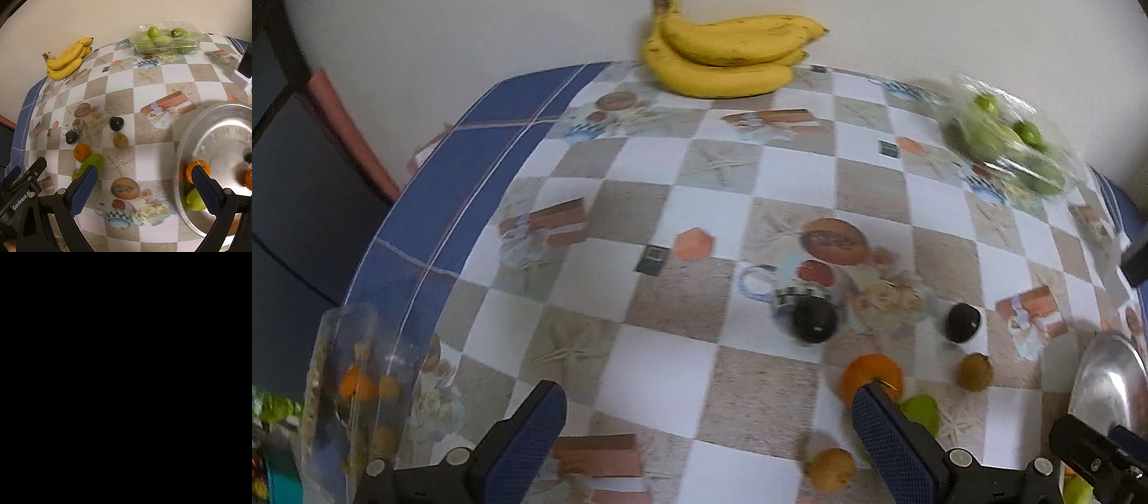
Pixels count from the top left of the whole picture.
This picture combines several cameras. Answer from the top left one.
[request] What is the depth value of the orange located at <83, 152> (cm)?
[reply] 19.3 cm
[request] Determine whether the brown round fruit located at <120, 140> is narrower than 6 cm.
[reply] yes
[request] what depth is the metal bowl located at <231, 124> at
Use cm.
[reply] 17.6 cm
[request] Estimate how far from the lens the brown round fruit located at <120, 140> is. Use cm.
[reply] 19.0 cm
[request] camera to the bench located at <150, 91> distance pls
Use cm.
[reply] 23.0 cm
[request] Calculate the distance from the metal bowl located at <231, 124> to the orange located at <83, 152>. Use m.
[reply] 0.276 m
